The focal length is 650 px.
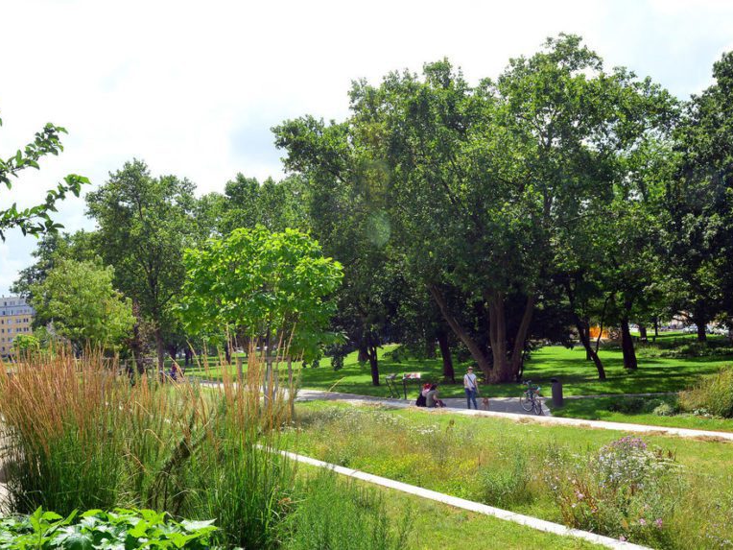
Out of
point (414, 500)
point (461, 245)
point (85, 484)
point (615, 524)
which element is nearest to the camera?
point (85, 484)

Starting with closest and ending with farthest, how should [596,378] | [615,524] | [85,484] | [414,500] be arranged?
[85,484], [615,524], [414,500], [596,378]

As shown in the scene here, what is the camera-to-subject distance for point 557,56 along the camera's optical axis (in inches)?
1107

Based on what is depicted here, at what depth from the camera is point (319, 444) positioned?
1217 cm

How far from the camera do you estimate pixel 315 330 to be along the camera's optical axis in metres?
18.7

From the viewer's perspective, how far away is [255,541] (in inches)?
202

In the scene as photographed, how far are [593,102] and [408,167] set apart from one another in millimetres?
8380

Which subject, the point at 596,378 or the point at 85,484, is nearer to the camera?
the point at 85,484

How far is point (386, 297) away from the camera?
37264mm

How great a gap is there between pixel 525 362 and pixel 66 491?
131 ft

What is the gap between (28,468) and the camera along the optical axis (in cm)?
571

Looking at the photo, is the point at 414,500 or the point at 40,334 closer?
the point at 414,500

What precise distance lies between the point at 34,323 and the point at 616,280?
1798 inches

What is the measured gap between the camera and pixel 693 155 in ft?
93.7

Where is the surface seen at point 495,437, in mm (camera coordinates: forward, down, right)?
(13117, 3266, 2603)

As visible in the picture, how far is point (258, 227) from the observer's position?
1930 centimetres

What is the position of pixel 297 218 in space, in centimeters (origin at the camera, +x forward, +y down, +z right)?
(3911, -337, -407)

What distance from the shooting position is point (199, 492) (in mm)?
5332

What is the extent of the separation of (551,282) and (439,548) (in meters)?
28.9

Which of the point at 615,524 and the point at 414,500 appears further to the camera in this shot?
the point at 414,500

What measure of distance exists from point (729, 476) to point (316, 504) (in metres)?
6.57

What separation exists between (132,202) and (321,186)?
19.3m

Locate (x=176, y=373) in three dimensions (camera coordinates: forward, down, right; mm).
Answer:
(6275, 938, -1807)
